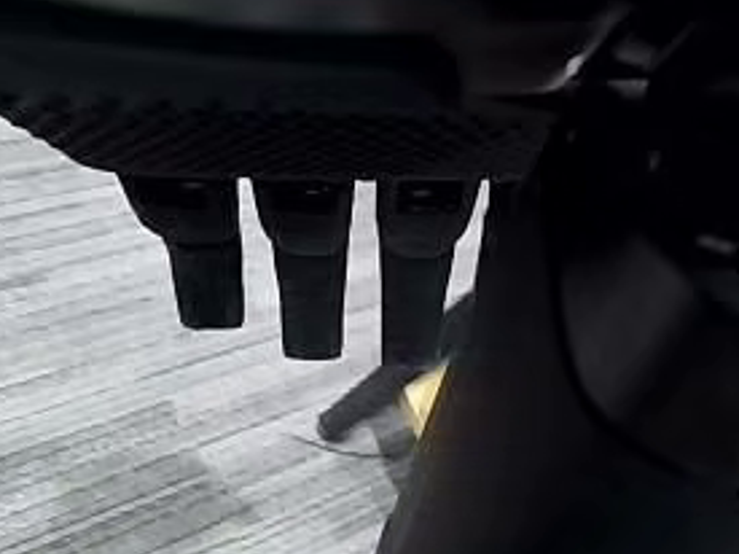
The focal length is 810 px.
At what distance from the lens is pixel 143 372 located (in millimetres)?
586

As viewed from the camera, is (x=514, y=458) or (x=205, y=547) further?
(x=205, y=547)

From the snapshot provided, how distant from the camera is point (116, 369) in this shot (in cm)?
58.1

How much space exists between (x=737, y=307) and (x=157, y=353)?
577mm

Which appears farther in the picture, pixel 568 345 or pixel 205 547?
pixel 205 547

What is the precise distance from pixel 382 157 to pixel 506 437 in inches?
1.50

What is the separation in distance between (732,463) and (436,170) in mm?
46

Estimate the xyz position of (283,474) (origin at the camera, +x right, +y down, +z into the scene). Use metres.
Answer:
(-0.063, 0.146, 0.596)

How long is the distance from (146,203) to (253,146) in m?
0.05

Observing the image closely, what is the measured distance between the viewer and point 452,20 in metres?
0.06

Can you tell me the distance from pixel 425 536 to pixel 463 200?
0.237ft

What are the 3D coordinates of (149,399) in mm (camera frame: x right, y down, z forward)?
(-156, 87, 581)

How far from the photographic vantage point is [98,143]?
0.09 m

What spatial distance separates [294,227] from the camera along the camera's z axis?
0.495 feet

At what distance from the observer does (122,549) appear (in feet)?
1.78

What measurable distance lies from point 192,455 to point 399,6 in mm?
558

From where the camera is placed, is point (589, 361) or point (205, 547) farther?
point (205, 547)

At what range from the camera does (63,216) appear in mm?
606

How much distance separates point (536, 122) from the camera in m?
0.07

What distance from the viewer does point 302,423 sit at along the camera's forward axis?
2.017 ft

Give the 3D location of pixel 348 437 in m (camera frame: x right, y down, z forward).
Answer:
(-0.017, 0.123, 0.623)
